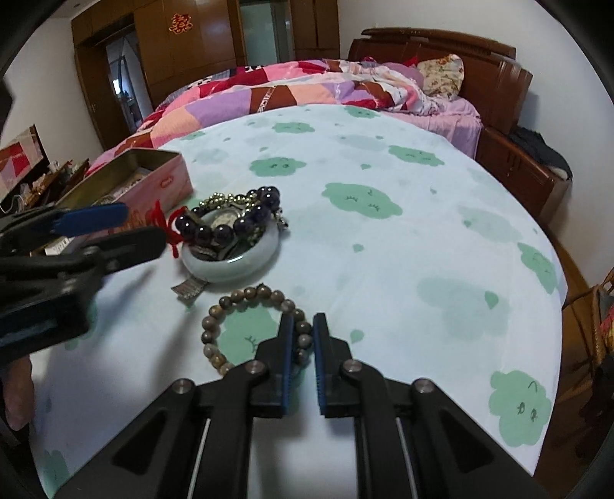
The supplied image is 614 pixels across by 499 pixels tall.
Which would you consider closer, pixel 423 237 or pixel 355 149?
pixel 423 237

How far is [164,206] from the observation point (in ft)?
0.685

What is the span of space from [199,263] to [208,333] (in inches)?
1.82

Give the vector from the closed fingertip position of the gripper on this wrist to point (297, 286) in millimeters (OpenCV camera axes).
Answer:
(-3, -21, 15)

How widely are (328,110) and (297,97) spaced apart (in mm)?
554

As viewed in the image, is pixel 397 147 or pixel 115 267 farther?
pixel 397 147

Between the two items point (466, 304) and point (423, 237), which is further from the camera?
point (423, 237)

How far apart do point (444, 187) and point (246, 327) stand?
0.220m

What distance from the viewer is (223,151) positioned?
29.4cm

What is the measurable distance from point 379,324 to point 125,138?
4313mm

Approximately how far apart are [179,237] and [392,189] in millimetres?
185

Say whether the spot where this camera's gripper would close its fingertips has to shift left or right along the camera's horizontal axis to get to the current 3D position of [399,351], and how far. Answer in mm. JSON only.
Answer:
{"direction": "right", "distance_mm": 52}

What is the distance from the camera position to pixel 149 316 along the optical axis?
13.7 cm

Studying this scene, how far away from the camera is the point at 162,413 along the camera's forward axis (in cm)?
5.2

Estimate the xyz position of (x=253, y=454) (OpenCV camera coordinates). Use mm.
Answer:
(-22, 90, 82)

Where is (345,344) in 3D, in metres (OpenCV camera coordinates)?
(0.020, 0.036, 0.095)

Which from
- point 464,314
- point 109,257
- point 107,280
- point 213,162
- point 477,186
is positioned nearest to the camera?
point 109,257

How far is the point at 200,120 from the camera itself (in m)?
0.681

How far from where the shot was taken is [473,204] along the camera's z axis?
17.7 centimetres

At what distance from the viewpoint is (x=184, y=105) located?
2.327 ft

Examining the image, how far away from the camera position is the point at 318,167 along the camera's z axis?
234 millimetres

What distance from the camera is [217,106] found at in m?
0.690

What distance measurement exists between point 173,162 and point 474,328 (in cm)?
28.4

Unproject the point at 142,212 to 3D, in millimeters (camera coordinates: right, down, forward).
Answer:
(-152, -47, 187)

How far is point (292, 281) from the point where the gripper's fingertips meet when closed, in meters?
0.031

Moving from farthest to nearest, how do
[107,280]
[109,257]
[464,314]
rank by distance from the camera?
1. [107,280]
2. [464,314]
3. [109,257]

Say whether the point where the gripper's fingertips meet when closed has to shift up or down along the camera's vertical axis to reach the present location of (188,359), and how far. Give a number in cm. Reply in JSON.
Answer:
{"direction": "down", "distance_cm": 2.0}
